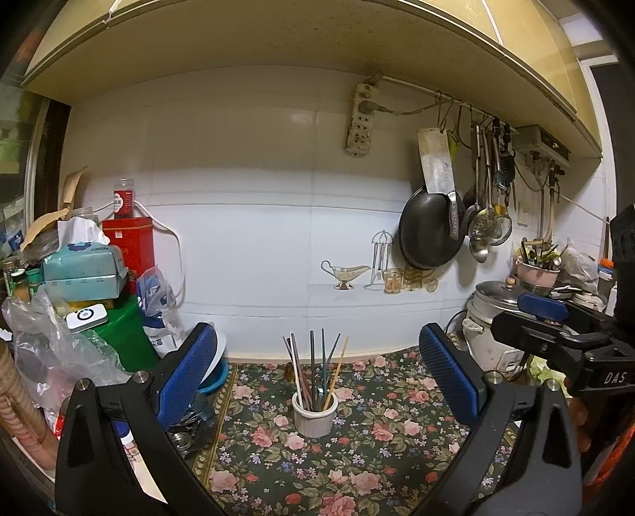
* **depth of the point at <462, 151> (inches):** 24.0
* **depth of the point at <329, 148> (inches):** 22.5
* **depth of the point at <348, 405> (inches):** 20.7
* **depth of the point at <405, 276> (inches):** 26.6
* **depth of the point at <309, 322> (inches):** 26.0
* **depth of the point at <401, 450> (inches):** 14.7
